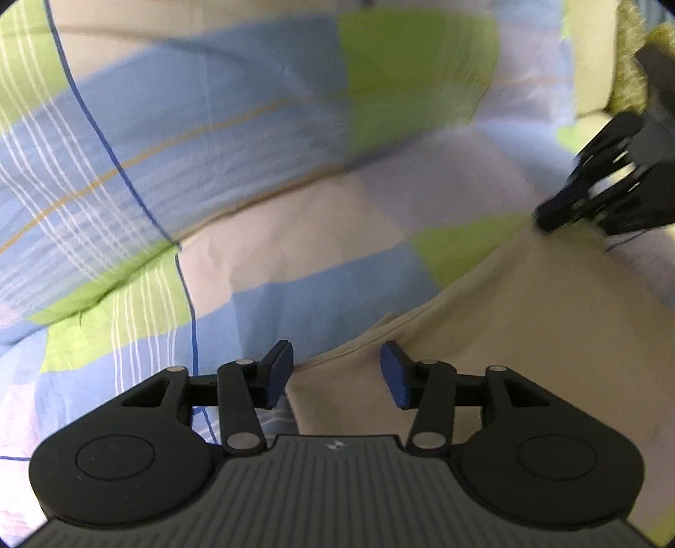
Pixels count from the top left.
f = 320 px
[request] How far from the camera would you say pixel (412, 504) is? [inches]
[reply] 1.7 in
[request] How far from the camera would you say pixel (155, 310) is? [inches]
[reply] 7.9 in
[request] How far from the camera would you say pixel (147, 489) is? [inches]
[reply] 1.6 in
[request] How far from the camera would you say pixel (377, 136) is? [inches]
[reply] 9.8 in
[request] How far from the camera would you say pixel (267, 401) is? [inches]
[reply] 3.8 in
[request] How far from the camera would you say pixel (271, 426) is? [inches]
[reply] 5.5 in
